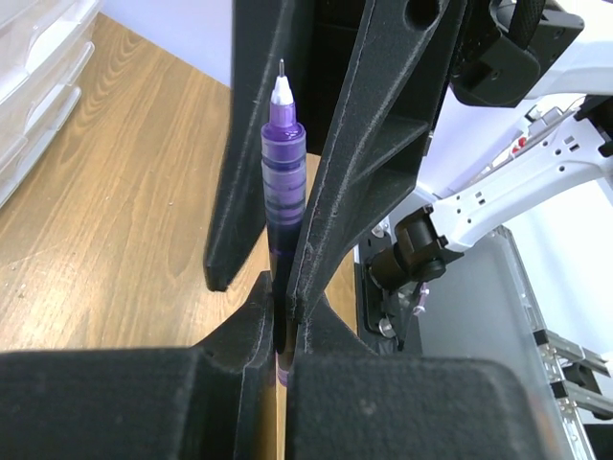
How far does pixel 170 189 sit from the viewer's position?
45.5 cm

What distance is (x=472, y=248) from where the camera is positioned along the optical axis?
86.2cm

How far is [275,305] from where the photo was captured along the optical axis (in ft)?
0.355

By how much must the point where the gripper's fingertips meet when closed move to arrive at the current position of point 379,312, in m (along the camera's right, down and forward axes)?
(0.110, 0.096, 0.403)

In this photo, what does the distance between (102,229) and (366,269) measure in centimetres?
36.8

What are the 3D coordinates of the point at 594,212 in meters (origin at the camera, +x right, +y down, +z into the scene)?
(1.125, -0.088, 1.462)

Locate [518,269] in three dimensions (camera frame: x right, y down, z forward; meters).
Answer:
(0.533, 0.089, 0.947)

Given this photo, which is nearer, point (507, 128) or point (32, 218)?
point (32, 218)

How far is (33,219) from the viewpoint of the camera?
347mm

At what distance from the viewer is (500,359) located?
27.36 inches

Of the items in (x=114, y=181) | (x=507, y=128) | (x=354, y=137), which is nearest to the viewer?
(x=354, y=137)

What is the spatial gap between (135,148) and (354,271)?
0.348m

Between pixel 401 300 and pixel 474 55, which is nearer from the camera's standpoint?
pixel 474 55

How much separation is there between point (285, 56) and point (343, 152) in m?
0.035

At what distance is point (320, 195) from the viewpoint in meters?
0.090

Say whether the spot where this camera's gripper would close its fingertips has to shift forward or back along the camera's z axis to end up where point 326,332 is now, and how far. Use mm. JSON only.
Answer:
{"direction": "back", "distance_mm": 62}

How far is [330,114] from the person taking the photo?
144 mm

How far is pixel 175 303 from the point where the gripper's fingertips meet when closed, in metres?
0.278

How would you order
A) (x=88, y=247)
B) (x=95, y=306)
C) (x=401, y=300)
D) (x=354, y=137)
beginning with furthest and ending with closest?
(x=401, y=300) → (x=88, y=247) → (x=95, y=306) → (x=354, y=137)

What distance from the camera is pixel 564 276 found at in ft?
4.798

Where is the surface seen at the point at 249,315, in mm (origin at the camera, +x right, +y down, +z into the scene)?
(-16, 21, 99)

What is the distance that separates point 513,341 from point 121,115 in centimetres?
80.5

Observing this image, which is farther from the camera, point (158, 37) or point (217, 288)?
point (158, 37)

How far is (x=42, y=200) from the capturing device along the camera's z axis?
36.0 centimetres

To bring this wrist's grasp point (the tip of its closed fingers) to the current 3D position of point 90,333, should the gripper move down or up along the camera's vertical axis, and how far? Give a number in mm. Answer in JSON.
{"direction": "down", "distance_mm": 69}

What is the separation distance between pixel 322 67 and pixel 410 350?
508 millimetres

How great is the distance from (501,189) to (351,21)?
0.376m
